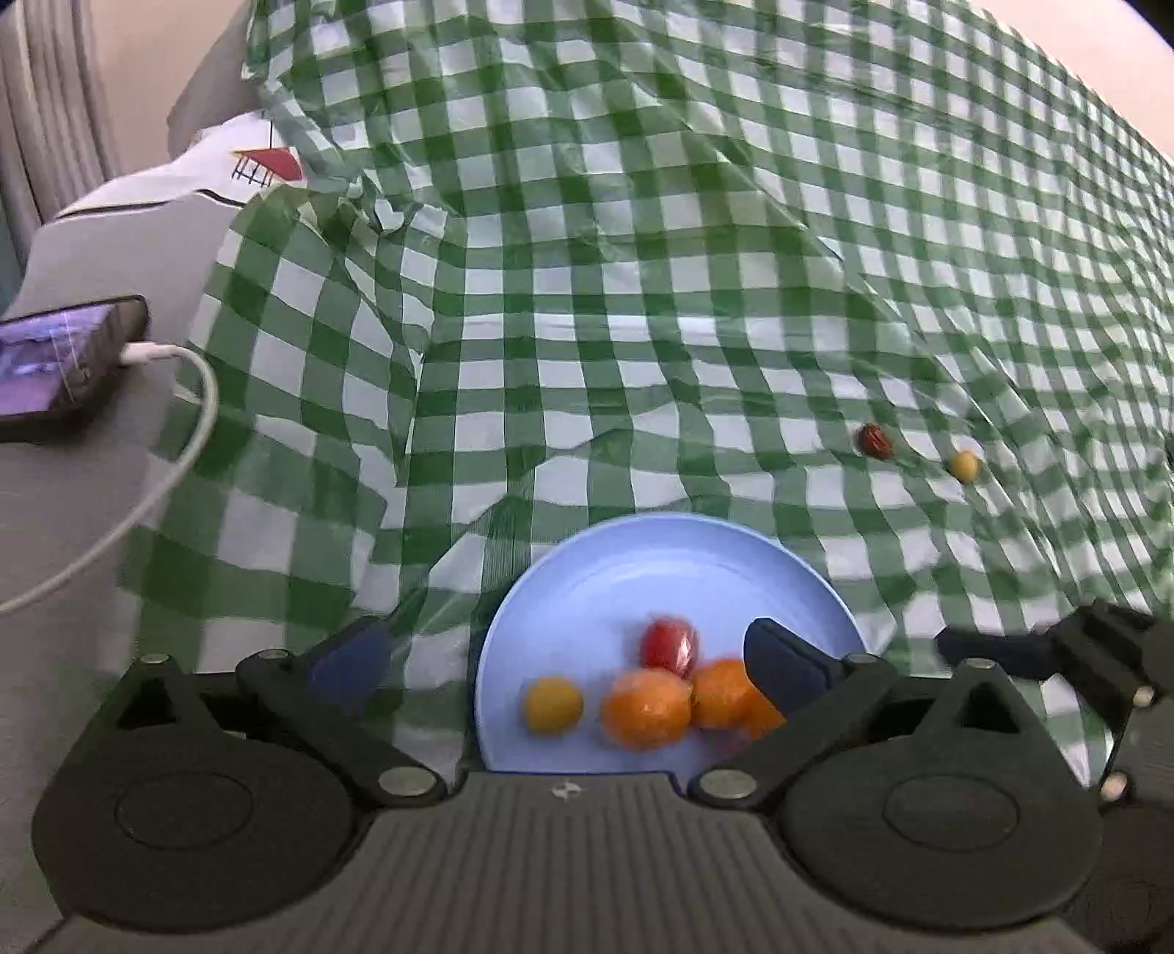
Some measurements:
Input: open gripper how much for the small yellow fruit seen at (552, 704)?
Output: 1.1 in
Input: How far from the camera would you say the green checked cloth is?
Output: 17.9 in
